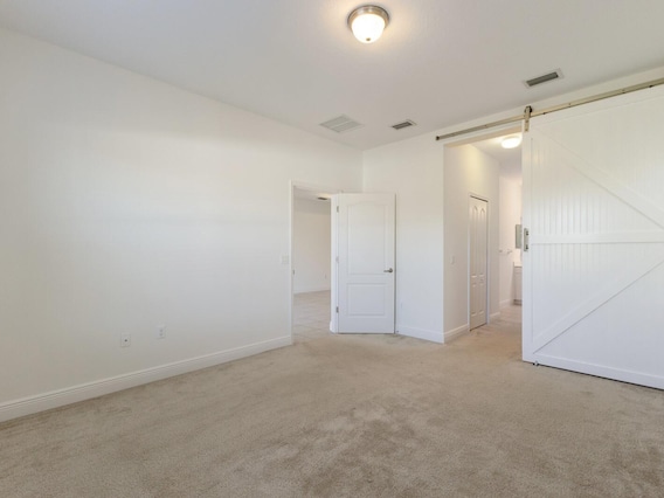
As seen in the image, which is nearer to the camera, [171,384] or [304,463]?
[304,463]

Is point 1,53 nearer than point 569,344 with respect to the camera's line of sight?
Yes

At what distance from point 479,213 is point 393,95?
9.25ft

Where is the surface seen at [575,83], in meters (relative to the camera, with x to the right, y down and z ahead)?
(2.41, -1.63, 3.17)

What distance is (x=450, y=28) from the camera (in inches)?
94.5

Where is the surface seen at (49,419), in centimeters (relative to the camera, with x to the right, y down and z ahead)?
(-210, 127, 246)

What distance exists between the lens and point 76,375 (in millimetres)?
2745

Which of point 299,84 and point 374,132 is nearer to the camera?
point 299,84

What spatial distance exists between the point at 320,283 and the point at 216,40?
830 cm

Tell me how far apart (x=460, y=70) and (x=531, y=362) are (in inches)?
123

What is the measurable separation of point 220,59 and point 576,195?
12.0ft

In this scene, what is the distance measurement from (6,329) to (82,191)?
3.87ft

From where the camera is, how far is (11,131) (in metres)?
2.50

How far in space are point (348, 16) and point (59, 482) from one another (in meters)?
3.34

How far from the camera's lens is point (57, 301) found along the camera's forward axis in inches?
105

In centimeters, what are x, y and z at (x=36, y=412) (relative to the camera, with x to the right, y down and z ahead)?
(-228, 126, 255)

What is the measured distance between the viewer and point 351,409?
254 centimetres

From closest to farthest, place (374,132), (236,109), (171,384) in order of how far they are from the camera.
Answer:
(171,384), (236,109), (374,132)

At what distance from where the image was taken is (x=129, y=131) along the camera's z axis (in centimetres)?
304

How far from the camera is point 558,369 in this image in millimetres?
3355

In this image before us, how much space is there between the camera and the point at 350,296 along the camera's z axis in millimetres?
4973

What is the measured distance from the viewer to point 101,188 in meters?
2.88

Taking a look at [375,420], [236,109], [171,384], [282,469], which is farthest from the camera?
[236,109]
